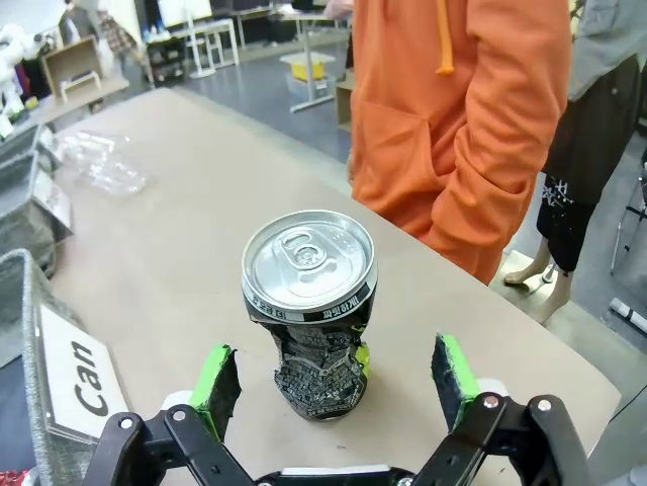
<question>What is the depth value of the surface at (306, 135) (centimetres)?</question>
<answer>295.1cm</answer>
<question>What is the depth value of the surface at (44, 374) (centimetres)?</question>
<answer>16.6cm</answer>
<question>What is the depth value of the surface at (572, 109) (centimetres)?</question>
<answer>83.3cm</answer>
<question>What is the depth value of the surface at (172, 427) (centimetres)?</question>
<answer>9.0cm</answer>
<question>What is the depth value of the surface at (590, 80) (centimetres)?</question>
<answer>71.4cm</answer>
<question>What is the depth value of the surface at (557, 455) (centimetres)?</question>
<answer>6.9cm</answer>
